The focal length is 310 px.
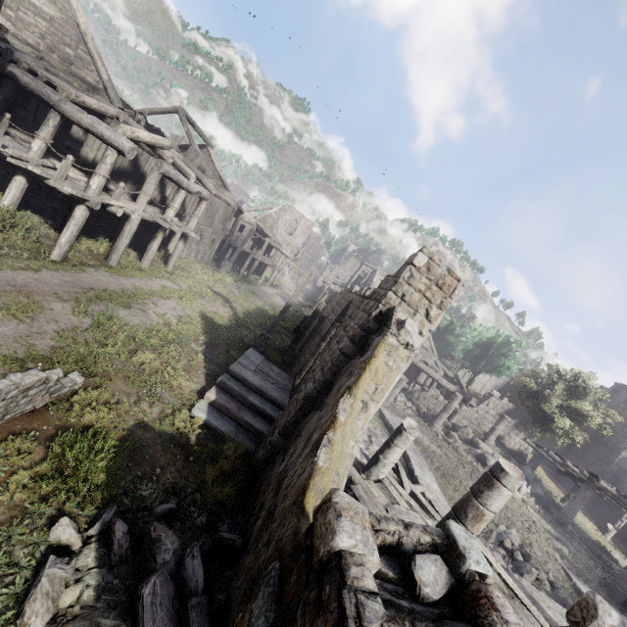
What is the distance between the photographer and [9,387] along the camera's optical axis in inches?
199

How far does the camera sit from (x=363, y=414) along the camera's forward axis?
620 centimetres

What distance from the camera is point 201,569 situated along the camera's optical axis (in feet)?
15.7

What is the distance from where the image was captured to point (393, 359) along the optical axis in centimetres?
631

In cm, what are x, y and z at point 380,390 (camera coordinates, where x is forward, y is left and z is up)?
(609, -130, -149)

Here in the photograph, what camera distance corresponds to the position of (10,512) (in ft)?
14.8

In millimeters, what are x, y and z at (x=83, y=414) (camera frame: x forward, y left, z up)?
(6387, 4680, -2066)

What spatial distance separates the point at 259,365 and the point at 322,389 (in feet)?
18.7

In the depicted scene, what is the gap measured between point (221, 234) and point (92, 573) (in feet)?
84.8

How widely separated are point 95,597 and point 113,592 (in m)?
0.20

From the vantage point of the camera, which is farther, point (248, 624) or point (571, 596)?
point (571, 596)

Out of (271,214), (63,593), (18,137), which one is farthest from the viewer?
(271,214)

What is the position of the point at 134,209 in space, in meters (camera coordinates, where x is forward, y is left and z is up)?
(12.98, 7.40, 4.32)

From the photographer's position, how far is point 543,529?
15078 mm

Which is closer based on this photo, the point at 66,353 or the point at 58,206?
the point at 66,353

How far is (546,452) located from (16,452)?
80.0ft

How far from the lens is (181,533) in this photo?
554 centimetres

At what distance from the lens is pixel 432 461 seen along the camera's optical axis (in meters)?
15.7

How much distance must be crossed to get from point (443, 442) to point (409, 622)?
18923 mm

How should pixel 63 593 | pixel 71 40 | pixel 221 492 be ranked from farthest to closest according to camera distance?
pixel 71 40 > pixel 221 492 > pixel 63 593

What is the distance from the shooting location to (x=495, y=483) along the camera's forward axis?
554 cm

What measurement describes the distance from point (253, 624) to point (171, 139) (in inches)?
859
